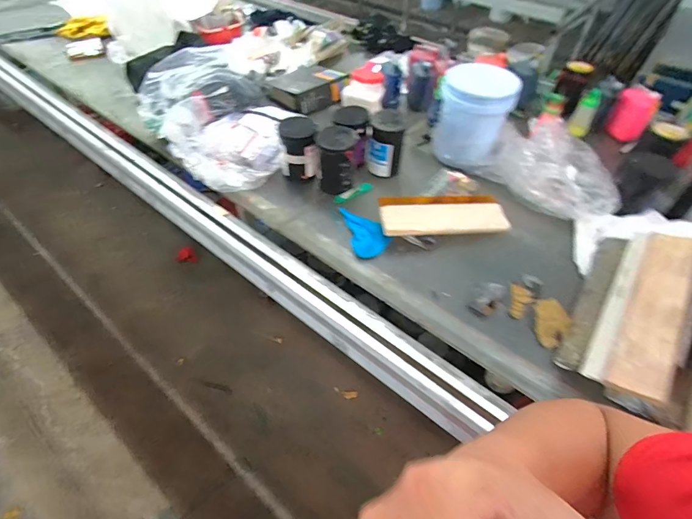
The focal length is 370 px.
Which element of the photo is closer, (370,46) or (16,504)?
(16,504)

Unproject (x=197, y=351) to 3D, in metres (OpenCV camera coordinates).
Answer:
(-0.608, 0.379, 1.515)

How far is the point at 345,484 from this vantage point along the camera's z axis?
1.212m

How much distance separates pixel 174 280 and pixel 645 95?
1.896 metres

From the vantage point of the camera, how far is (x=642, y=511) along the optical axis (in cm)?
24.0

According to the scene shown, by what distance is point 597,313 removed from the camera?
2.470ft

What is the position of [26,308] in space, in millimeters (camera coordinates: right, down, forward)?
(-1368, 209, 1578)

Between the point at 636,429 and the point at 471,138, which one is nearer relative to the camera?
the point at 636,429

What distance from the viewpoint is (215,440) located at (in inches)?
51.61

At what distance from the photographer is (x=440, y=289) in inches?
33.09

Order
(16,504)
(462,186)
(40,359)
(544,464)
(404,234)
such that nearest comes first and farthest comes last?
1. (544,464)
2. (404,234)
3. (462,186)
4. (16,504)
5. (40,359)

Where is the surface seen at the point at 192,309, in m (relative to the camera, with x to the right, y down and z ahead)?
(-0.688, 0.224, 1.651)

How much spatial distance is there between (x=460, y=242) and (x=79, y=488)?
4.692 ft

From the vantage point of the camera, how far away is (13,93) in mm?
1319

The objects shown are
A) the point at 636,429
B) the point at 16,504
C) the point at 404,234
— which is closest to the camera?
the point at 636,429

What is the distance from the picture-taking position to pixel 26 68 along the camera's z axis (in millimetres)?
1431

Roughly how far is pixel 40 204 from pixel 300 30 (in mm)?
1577

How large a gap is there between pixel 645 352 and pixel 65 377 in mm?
1804

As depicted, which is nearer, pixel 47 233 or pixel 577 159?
pixel 577 159

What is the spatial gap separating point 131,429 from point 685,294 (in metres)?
1.633

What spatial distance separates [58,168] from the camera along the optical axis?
2.031 meters

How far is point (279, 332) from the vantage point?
157.5 cm

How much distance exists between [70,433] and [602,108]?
209.7cm
